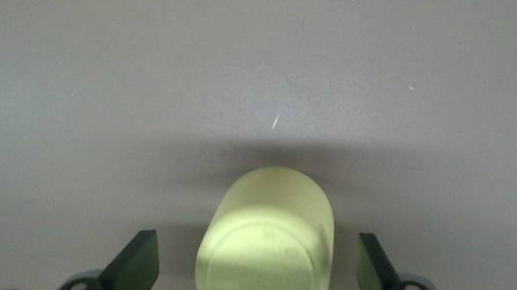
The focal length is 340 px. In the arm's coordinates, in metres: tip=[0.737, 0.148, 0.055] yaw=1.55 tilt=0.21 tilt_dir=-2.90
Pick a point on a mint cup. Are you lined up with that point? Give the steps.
Mint cup: at (264, 256)
Where the gripper would land: (260, 241)
Offset right in the picture ≈ 0.005 m
Offset up in the picture ≈ 0.001 m
Picture right, in the arm's axes = (cos(yaw), sin(yaw)) = (cos(1.55), sin(1.55)) = (0.021, 1.000)
Picture up, in the arm's axes = (-sin(yaw), cos(yaw)) = (-1.000, 0.021)
Move = offset right × picture right + offset up × picture up = 0.005 × (0.021, 1.000) + 0.001 × (-1.000, 0.021) = (-0.001, 0.005) m
Target = tip + move = (0.737, 0.148) + (-0.001, 0.005) = (0.736, 0.153) m
Length of the move = √((-0.001)² + 0.005²) = 0.005 m
Lined up (within 0.02 m)? 0.005 < 0.02, so yes
